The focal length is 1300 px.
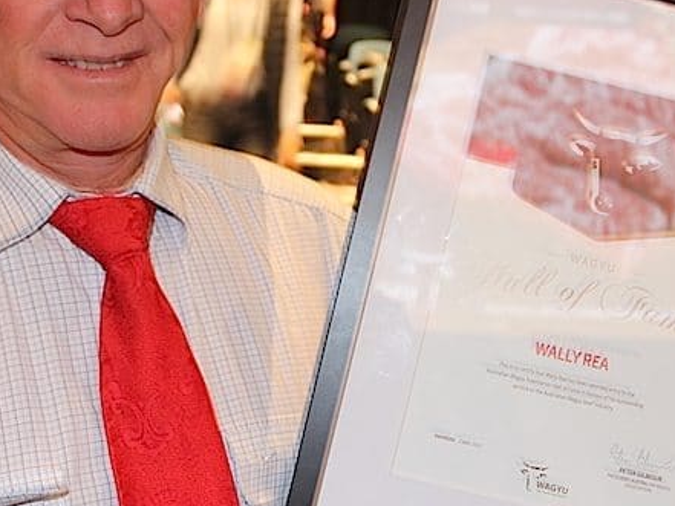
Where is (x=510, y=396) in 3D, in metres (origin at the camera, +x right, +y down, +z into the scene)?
(0.16, 0.14, 1.26)

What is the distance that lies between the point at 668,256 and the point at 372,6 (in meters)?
12.2

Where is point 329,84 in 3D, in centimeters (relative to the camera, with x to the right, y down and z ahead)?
(-6, -136, 1047)

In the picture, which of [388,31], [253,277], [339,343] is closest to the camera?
[339,343]

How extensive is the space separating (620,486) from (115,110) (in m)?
0.64

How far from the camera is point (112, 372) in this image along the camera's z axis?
1352 mm

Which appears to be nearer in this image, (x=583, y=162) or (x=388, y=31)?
(x=583, y=162)

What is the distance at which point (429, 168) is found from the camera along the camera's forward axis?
1.26 metres

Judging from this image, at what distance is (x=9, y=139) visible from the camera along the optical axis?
143 cm

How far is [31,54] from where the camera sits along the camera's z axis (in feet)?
4.45

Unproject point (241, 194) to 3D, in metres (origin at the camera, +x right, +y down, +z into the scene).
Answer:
(-0.12, -0.07, 1.61)

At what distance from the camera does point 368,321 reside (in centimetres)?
124

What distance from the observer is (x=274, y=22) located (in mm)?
5042

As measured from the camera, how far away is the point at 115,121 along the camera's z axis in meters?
1.37

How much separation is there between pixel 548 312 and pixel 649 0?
12.7 inches

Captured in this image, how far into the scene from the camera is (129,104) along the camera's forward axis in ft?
4.51

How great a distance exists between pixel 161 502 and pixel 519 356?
39 cm

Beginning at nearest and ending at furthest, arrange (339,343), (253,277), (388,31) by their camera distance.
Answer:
(339,343), (253,277), (388,31)

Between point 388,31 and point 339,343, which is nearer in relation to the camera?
point 339,343

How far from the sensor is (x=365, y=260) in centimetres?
124

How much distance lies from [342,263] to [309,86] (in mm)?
7515

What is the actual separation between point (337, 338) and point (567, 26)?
1.24 ft
